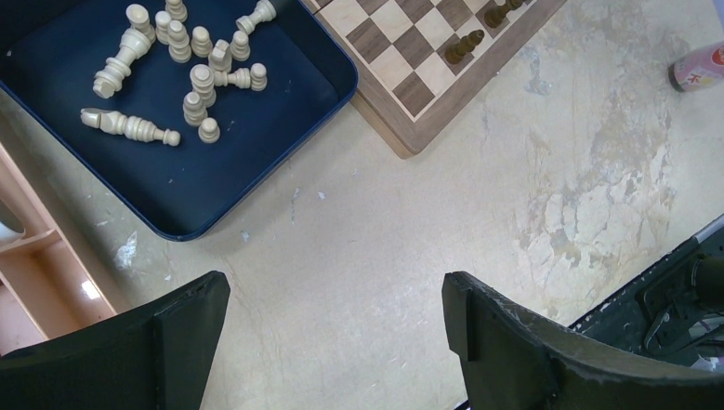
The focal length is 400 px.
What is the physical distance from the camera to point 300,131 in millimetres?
339

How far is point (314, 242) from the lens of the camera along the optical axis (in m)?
0.337

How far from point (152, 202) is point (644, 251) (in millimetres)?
522

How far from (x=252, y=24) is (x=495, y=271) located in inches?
12.33

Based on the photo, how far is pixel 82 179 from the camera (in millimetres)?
284

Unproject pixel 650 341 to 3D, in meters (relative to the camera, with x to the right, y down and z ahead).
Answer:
(0.324, 0.154, 0.443)

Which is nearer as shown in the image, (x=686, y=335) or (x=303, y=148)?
(x=303, y=148)

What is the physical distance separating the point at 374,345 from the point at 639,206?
1.194ft

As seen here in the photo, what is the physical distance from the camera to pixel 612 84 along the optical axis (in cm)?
47.3

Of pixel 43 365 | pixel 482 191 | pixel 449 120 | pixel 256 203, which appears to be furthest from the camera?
pixel 482 191

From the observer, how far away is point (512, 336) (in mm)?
90

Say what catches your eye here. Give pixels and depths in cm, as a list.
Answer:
- red-and-white tube (709, 62): 46.8 cm

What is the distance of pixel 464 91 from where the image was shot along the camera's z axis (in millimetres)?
372

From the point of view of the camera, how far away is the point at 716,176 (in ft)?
1.722

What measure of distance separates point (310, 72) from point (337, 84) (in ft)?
0.089

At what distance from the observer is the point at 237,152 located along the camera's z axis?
0.321 meters

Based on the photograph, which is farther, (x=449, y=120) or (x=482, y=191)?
(x=482, y=191)

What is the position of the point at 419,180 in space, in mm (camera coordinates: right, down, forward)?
(54, -22, 376)
